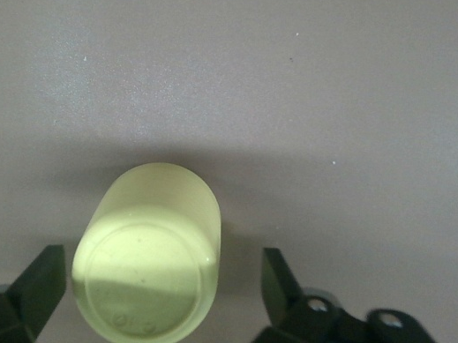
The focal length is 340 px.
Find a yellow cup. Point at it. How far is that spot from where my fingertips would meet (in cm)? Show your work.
Where the fingertips would meet: pixel (166, 257), depth ≈ 16.4 cm
Yellow cup: pixel (145, 274), depth ≈ 12.7 cm
Forward = object depth − fingertip depth = 12.7 − 16.4 = -3.7 cm
Right of the fingertips ≈ -0.6 cm
Down from the fingertips ≈ -0.7 cm
Straight-line distance = √(forward² + right² + down²) = √((-3.7)² + (-0.6)² + (-0.7)²) = 3.8 cm
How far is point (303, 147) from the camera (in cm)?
20.9
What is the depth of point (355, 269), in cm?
21.0
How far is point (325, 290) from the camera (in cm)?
20.9
